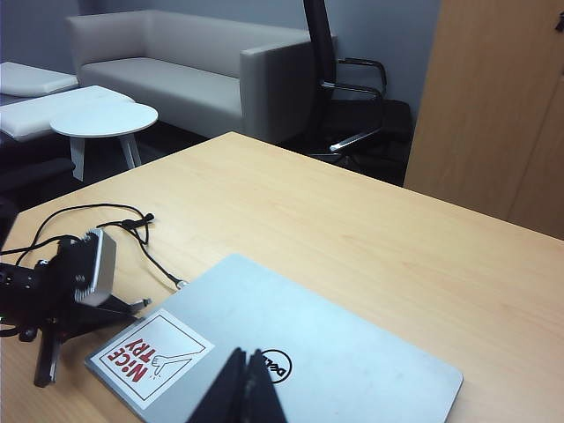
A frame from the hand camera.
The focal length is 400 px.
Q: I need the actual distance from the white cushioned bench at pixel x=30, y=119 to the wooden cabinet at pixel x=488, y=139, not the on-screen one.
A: Measured in 3D, the distance from the white cushioned bench at pixel x=30, y=119 to the wooden cabinet at pixel x=488, y=139 is 86.3 in.
